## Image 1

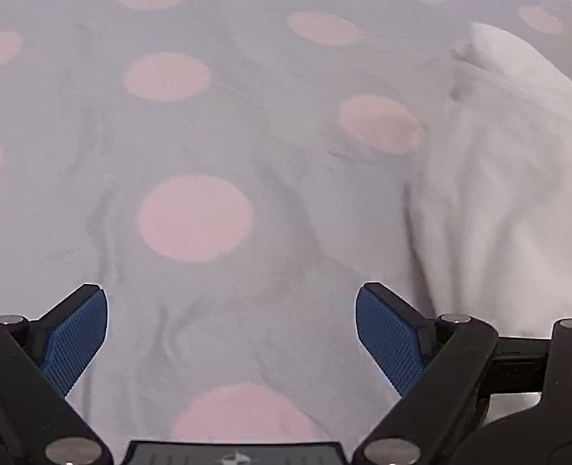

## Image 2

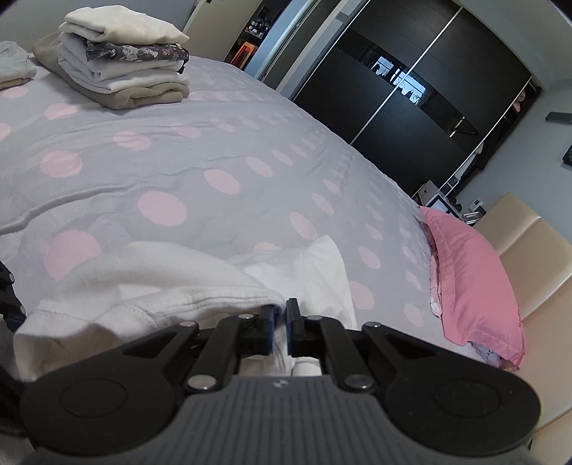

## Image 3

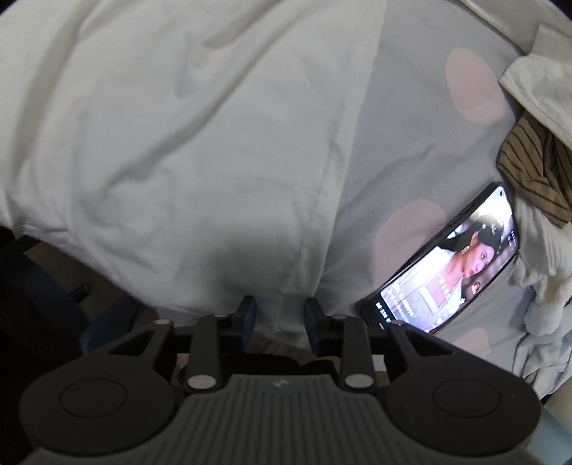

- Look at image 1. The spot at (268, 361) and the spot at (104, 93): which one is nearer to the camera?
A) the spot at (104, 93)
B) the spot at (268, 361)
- B
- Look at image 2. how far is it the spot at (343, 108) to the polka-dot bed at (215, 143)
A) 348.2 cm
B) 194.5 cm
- B
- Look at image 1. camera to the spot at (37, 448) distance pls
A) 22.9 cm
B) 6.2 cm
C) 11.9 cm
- B
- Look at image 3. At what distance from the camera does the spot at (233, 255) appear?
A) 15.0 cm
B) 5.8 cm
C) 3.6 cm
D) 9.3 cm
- A
